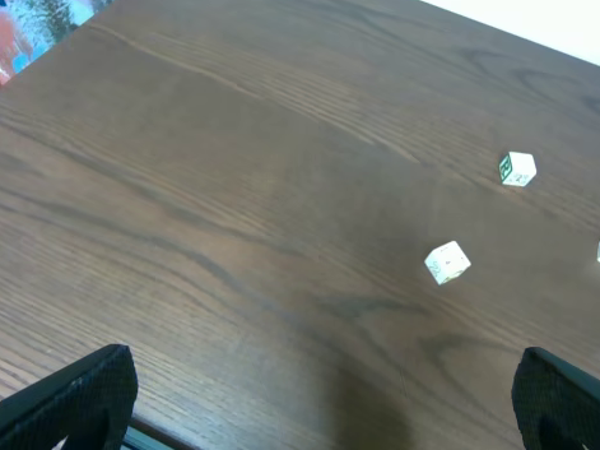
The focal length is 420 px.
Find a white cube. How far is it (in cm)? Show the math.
Location: (447, 263)
Opposite edges: (430, 272), (463, 252)
Size in the image = sqrt((463 - 430)**2 + (272 - 252)**2) = 39 px
Real size ~ 4.0 cm
Depth = focal length * real size / size in the image = 420 * 4.0 / 39 = 43.1 cm
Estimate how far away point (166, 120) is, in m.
0.51
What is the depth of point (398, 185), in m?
0.50
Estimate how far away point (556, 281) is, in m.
0.46
